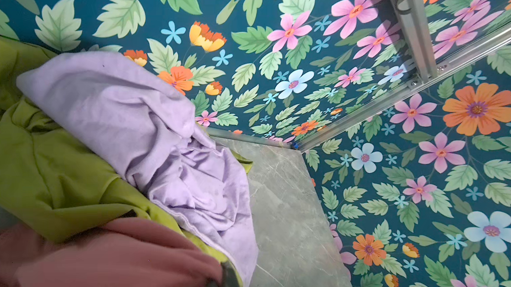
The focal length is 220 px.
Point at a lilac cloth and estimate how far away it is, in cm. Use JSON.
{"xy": [110, 102], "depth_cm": 24.8}
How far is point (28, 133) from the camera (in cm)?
22.7
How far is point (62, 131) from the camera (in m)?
0.238
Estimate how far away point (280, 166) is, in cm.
67.1
